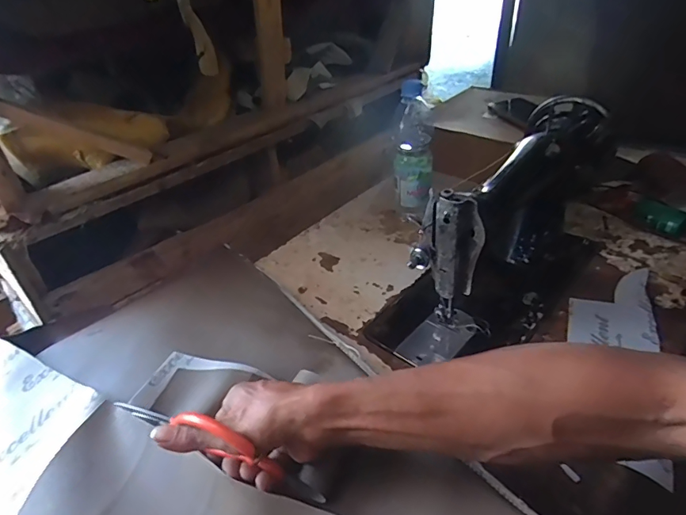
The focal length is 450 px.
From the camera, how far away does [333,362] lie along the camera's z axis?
501 mm

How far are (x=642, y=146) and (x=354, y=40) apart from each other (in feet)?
2.246

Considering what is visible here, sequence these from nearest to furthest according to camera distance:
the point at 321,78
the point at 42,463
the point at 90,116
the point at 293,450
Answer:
the point at 293,450, the point at 42,463, the point at 90,116, the point at 321,78

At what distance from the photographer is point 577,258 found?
68.6cm

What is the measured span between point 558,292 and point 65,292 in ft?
2.396

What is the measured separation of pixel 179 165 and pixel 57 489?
496 millimetres

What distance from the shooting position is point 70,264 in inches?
30.47

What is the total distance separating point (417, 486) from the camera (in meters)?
0.378

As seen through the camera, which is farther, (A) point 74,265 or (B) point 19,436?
(A) point 74,265

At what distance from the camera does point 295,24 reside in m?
1.044

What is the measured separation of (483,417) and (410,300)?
0.336 meters

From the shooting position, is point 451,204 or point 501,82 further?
point 501,82

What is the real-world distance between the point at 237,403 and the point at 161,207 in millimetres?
536

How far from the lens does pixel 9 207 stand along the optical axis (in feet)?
1.966

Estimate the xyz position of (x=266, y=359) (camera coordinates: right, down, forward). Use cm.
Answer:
(-8.8, 11.8, 51.6)

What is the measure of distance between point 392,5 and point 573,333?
877 mm

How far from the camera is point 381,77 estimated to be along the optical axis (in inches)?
44.12

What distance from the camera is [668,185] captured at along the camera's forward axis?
75.6 cm

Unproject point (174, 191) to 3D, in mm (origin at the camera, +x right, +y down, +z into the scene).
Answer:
(-303, -119, 804)

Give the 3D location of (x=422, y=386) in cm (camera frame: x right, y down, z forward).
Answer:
(5.8, 9.4, 32.7)

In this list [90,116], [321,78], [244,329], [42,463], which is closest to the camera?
[42,463]

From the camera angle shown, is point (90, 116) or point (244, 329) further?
point (90, 116)

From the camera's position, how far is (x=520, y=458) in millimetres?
315
